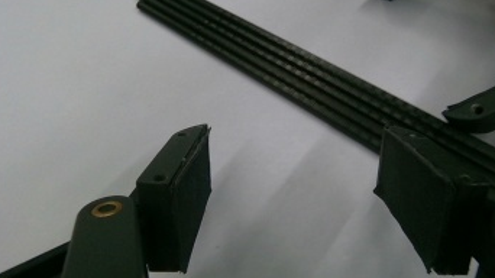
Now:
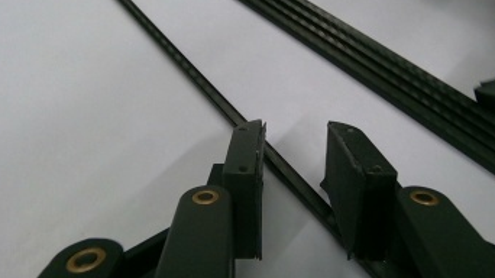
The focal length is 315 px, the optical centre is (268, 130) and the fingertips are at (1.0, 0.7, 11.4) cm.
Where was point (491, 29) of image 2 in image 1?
[460, 44]
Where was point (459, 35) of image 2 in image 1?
[428, 54]
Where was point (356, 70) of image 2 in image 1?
[325, 102]
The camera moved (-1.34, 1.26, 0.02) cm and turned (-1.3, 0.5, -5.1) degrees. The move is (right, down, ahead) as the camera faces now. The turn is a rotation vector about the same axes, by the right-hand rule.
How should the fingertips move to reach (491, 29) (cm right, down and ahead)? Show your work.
In image 1: (460, 44)
Lens distortion: small
Without the rotation = (460, 44) rotated by (1.3, -0.5, 5.1) degrees = (465, 54)
Shift in x = 465 - 491 = -26 px
Pixels from centre = 465 - 268 = 197 px
Depth = (focal length * move right - pixels from centre * move ahead) / shift = (315 * (-1.34) - 197 * 0.02) / (-26) = (-422.1 - 3.94) / (-26) = -426.04 / (-26) = 16.4 cm
Right of the camera: about 11.8 cm
Down from the camera: about -5.3 cm
From the fingertips = (right, down, depth) - fingertips = (11.8, -5.3, 16.4) - (1.0, 0.7, 11.4) = (10.8, -6.0, 5.0) cm
Between the fingers? no
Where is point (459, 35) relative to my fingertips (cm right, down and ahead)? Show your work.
In image 1: (428, 54)
Lens distortion: small
Without the rotation = (428, 54) rotated by (1.3, -0.5, 5.1) degrees = (432, 61)
Shift in x = 432 - 459 = -27 px
Pixels from centre = 432 - 268 = 164 px
Depth = (focal length * move right - pixels from centre * move ahead) / shift = (315 * (-1.34) - 164 * 0.02) / (-27) = (-422.1 - 3.28) / (-27) = -425.38 / (-27) = 15.8 cm
Right of the camera = (x - centre x) * depth / focal length = (459 - 268) * 15.8 / 315 = 9.6 cm
Down from the camera = (y - centre y) * depth / focal length = (35 - 130) * 15.8 / 315 = -4.8 cm
From the fingertips = (right, down, depth) - fingertips = (9.6, -4.8, 15.8) - (1.0, 0.7, 11.4) = (8.6, -5.5, 4.4) cm
Between the fingers? no
